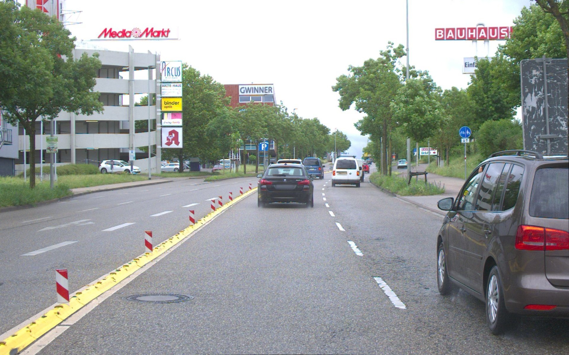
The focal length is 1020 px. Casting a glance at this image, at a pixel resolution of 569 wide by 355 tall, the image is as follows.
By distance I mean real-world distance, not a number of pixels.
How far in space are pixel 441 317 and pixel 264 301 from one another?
205 centimetres

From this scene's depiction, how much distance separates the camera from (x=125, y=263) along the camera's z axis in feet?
51.0

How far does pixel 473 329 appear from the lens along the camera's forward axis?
9.43 m

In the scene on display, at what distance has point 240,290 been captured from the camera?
12.0 m

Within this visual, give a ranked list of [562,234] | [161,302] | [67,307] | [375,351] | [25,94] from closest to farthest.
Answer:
[562,234] → [375,351] → [67,307] → [161,302] → [25,94]

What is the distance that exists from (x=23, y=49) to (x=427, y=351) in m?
32.4

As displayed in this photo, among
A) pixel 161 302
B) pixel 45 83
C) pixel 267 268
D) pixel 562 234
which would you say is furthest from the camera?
pixel 45 83

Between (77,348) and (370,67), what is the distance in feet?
231

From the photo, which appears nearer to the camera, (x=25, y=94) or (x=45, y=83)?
(x=45, y=83)

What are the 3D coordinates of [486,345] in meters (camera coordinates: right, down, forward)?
(1.71, 1.44, 8.53)

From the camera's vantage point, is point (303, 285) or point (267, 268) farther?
point (267, 268)

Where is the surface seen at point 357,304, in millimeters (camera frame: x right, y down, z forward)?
(808, 1403, 10949)

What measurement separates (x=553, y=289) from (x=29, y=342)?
415 centimetres

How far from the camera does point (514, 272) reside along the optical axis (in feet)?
28.2

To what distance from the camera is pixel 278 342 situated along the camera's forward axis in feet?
28.3

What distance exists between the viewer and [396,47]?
74.9m

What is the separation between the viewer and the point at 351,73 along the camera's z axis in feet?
251

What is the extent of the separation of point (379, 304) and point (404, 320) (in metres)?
1.12

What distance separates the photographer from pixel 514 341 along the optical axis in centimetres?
813

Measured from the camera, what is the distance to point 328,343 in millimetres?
8624

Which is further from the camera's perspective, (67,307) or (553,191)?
(67,307)

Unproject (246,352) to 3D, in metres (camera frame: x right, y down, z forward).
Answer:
(-0.29, 1.43, 8.18)

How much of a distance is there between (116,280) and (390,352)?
503 centimetres
